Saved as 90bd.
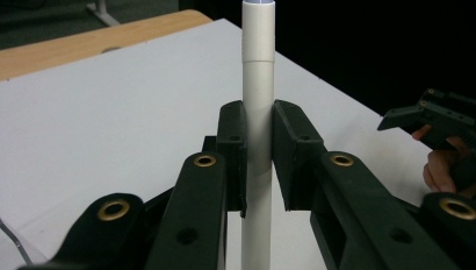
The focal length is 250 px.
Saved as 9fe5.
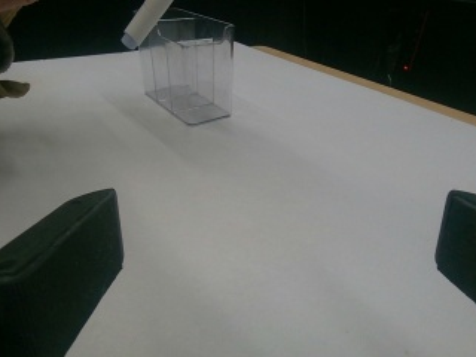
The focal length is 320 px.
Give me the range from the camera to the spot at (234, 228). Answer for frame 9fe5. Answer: About 22.9 cm from the camera.
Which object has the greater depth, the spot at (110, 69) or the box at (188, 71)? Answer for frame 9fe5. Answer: The spot at (110, 69) is the farther one.
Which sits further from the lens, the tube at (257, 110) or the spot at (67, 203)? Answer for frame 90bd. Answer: That would be the spot at (67, 203).
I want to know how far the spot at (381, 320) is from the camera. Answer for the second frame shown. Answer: It's roughly 17.4 cm from the lens.
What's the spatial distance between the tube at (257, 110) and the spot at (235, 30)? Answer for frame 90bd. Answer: That's roughly 48.8 cm.
